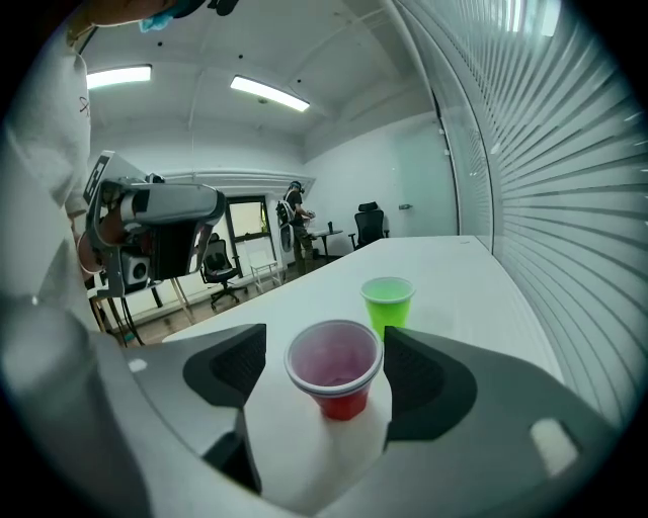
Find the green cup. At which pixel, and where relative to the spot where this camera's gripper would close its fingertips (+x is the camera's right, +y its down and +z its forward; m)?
(387, 300), offset (0.081, 0.003, 0.061)

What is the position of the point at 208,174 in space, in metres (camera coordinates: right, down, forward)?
(-1.911, -1.305, 2.010)

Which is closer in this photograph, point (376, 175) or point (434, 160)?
point (434, 160)

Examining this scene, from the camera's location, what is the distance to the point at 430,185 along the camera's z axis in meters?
2.066

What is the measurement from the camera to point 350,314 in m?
0.300

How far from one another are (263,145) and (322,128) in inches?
58.07

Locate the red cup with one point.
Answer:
(337,376)

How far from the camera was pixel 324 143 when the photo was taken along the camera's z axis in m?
3.230

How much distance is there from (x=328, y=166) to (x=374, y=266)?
11.444 ft

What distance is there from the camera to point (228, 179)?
239.6 cm

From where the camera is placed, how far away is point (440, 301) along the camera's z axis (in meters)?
0.261

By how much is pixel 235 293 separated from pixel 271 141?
11.668ft

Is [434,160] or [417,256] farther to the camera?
[434,160]

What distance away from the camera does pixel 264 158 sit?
10.115 ft

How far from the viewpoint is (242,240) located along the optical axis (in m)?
3.249

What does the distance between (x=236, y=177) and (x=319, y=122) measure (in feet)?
8.211

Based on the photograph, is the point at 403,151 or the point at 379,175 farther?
the point at 379,175

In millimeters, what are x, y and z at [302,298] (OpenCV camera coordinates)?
(-58, 122, 399)

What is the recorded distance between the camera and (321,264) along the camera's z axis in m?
3.683
